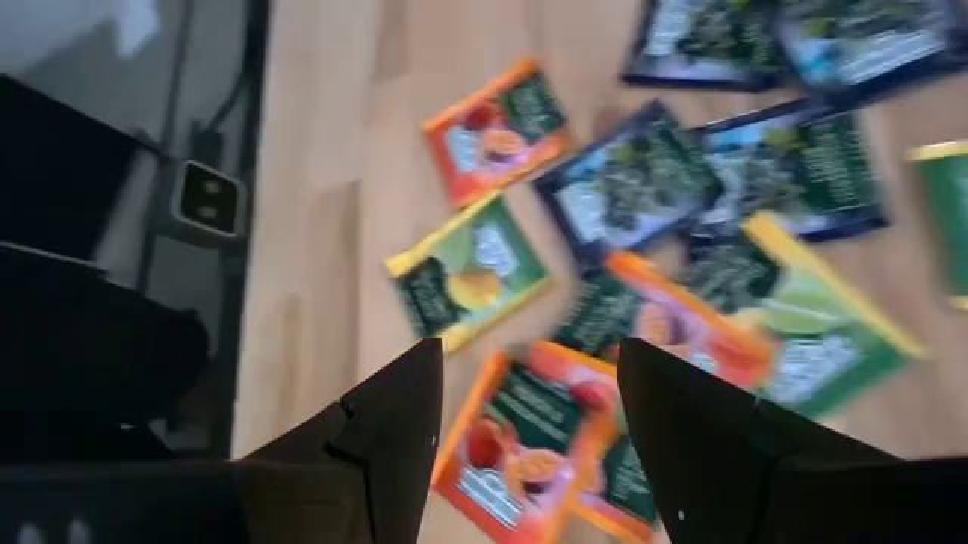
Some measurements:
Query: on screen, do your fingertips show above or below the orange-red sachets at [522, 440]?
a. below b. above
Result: b.
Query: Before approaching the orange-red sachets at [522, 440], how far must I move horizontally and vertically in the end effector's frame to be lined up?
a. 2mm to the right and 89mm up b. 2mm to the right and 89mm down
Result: b.
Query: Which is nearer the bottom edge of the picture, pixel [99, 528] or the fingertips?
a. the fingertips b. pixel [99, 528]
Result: b.
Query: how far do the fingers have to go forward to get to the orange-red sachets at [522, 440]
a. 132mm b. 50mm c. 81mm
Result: c.
